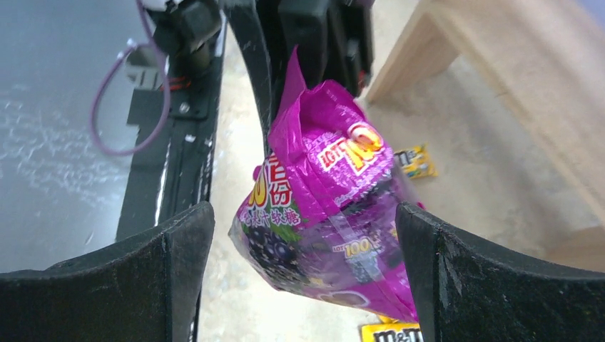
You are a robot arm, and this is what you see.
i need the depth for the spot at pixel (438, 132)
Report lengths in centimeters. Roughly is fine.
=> 55 centimeters
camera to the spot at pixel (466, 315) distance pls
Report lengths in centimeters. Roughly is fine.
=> 8 centimeters
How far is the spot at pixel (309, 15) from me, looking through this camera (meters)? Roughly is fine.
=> 0.14 meters
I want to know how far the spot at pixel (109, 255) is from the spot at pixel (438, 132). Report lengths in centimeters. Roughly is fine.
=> 56 centimeters
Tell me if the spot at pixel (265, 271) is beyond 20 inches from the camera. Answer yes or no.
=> no
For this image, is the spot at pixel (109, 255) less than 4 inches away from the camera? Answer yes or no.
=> yes
